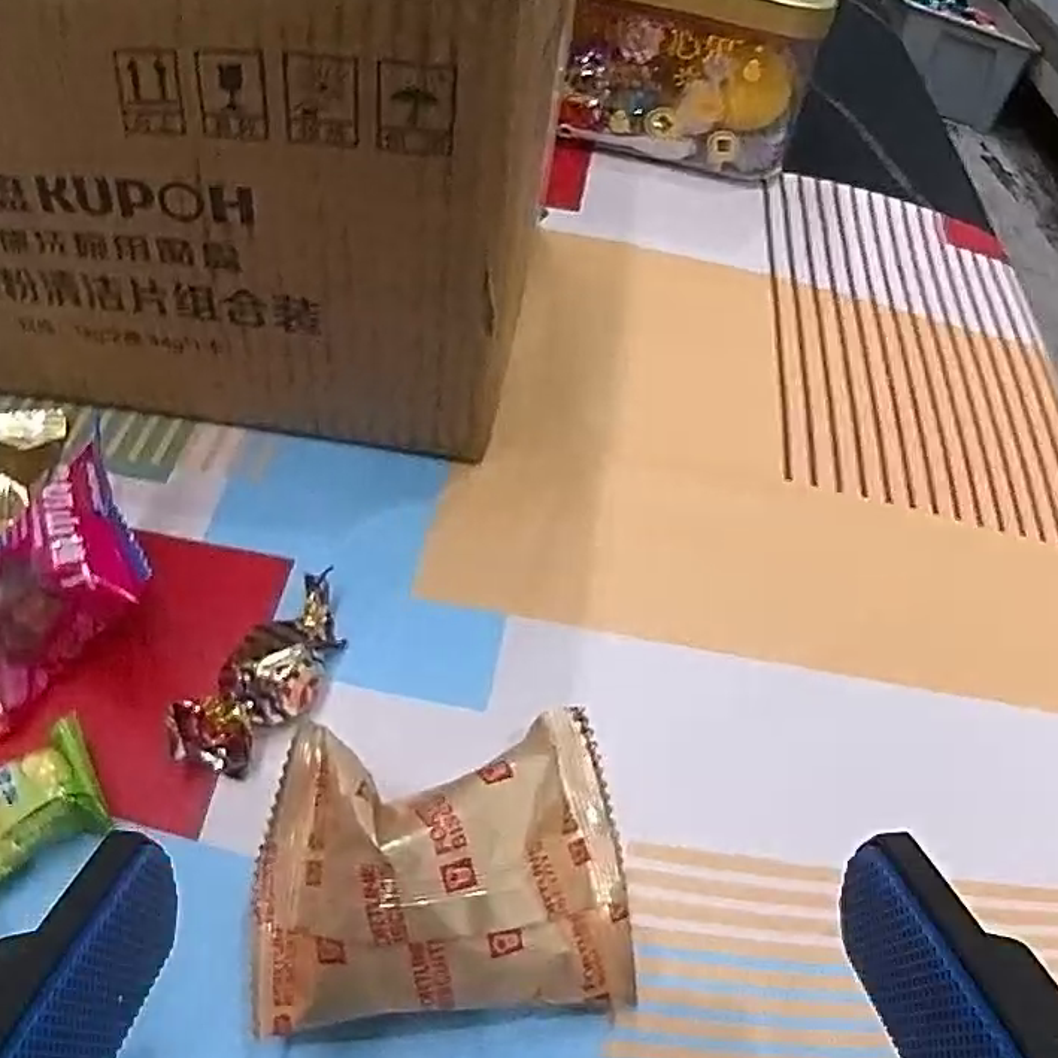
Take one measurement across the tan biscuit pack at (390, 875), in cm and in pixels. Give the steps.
True size ≈ 7.8 cm
Edge pixels: (253, 887), (623, 856)
Size in the image = √((623 - 253)² + (887 - 856)²) = 371 px
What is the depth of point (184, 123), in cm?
18.8
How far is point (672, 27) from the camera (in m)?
0.348
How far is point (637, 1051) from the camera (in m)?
0.186
